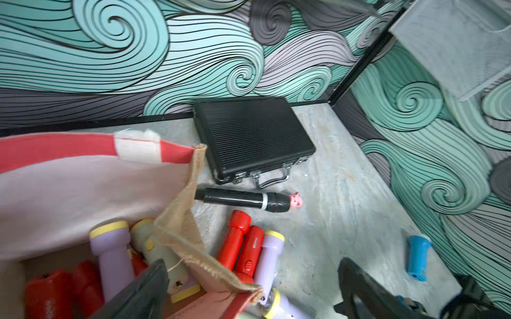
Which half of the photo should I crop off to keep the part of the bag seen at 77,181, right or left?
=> Right.
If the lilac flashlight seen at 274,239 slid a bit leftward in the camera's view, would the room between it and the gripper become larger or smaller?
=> Smaller.
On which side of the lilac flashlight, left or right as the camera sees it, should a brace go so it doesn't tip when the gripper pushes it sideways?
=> Right.
